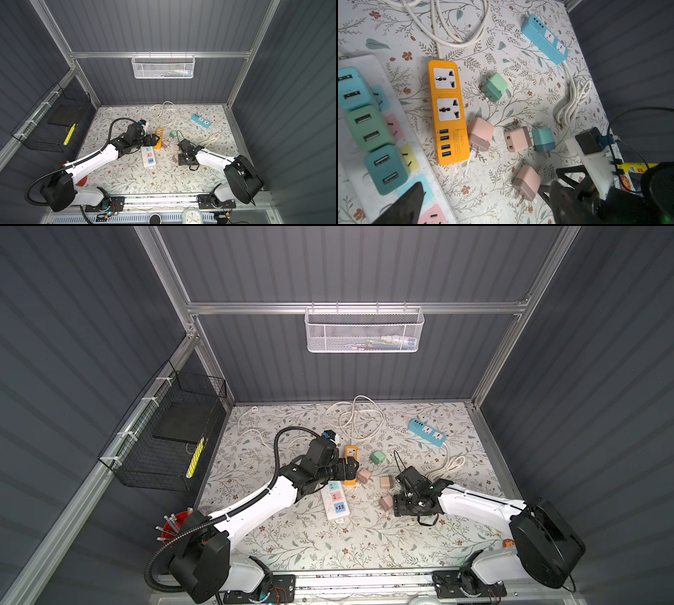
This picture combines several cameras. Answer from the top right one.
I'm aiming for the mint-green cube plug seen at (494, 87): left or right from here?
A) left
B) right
B
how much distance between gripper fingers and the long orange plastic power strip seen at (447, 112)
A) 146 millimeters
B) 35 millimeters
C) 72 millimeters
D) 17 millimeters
A
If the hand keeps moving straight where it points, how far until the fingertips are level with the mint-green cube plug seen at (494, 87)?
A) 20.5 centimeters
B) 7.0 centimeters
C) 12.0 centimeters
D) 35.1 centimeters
A
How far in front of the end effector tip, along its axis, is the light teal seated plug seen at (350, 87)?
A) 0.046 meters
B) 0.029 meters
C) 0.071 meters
C
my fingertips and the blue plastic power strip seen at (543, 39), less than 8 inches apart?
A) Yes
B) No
B
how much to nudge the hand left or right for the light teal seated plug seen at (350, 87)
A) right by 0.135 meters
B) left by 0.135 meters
B
